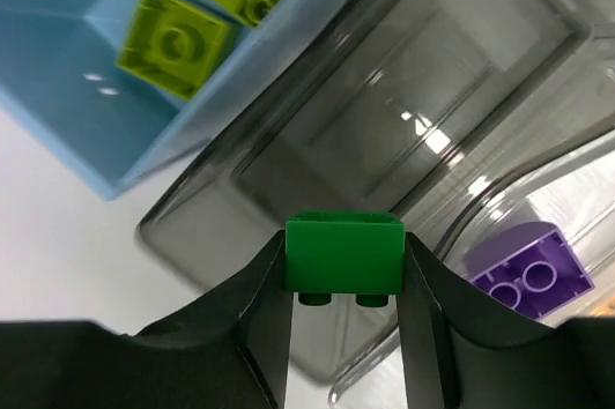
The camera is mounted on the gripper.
Operator: Which of the two, the purple brick seen at 528,265 or the blue bin seen at 44,19, is closer to the fingers of the gripper?
Robot: That's the purple brick.
Operator: What's the sideways correction so the jaws line up with the smoky grey bin seen at 414,111? Measure in meters.
Robot: Looks like 0.029 meters to the right.
Operator: From the wrist camera view, how far is the smaller dark green brick seen at 345,254 from the fingertips? Measure in meters.
Robot: I'd put it at 0.027 meters.
Operator: How far into the scene is the smoky grey bin seen at 414,111, counting from the camera? Measure in meters.
Robot: 0.188 meters or so.
